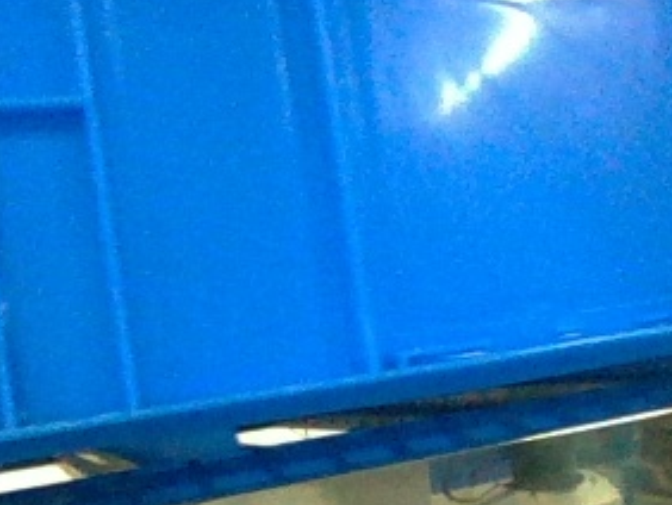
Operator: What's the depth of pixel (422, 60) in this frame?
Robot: 27.5 cm
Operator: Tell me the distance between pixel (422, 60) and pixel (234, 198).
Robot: 6.7 cm
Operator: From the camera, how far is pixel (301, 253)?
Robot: 25.6 cm
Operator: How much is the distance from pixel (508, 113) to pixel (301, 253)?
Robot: 7.6 cm
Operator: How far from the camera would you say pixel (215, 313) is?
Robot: 24.6 cm
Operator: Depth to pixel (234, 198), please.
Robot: 25.3 cm
